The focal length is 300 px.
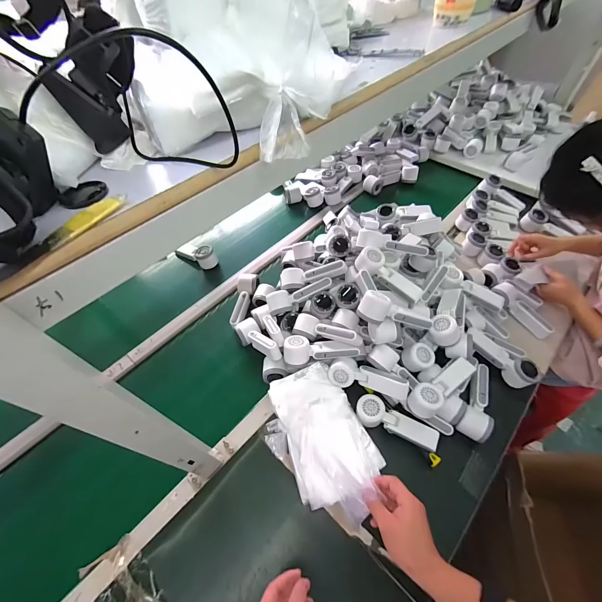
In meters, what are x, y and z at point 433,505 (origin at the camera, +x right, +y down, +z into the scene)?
(0.253, 0.389, 0.574)

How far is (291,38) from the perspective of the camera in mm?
263

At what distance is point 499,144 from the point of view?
3.950ft

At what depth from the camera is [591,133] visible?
0.558m

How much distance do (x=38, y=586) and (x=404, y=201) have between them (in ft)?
4.910

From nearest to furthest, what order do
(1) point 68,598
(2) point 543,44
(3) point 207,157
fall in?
(3) point 207,157 < (1) point 68,598 < (2) point 543,44

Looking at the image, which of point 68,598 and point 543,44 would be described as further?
point 543,44

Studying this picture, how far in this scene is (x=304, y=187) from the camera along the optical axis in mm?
1106

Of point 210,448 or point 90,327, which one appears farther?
point 90,327

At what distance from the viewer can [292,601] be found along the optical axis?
388 mm

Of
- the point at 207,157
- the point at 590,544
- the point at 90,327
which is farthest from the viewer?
the point at 590,544

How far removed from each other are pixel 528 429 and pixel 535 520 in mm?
399

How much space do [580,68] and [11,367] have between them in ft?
6.323

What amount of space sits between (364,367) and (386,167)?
86.3cm

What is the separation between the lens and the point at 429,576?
380 millimetres

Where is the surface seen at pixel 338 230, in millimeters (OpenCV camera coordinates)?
(107, -202, 868)

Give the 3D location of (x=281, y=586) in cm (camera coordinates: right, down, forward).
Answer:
(-2.6, 38.8, 41.0)

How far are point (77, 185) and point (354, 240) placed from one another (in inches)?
24.03

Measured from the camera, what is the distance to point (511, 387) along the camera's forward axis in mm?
689

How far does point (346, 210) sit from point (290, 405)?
2.136ft

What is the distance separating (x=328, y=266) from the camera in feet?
2.376

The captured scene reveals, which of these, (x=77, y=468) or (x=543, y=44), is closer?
(x=77, y=468)

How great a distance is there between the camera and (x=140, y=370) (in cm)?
76.7
